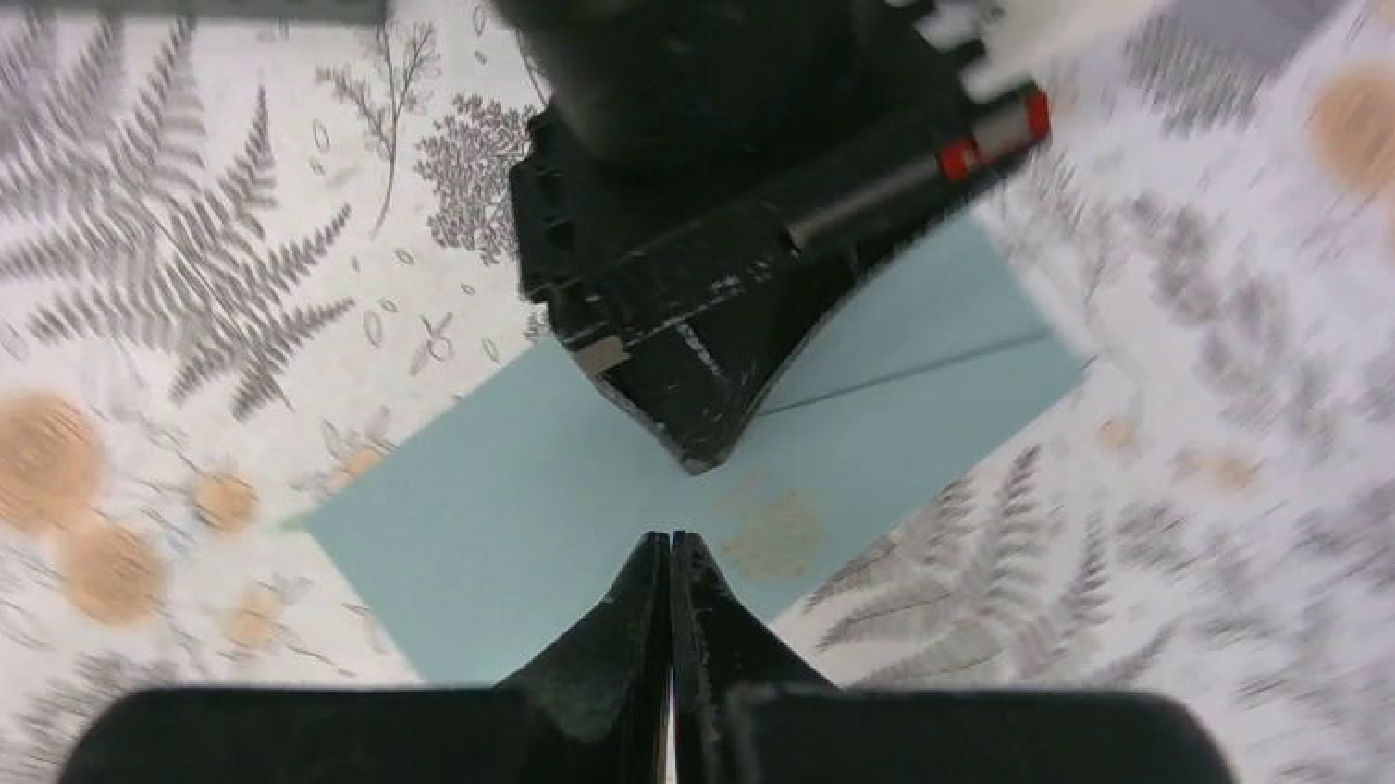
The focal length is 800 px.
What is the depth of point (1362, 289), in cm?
25.6
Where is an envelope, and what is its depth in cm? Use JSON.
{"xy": [480, 535], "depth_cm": 24.2}
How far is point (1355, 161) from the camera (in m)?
0.255
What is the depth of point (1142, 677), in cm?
25.3
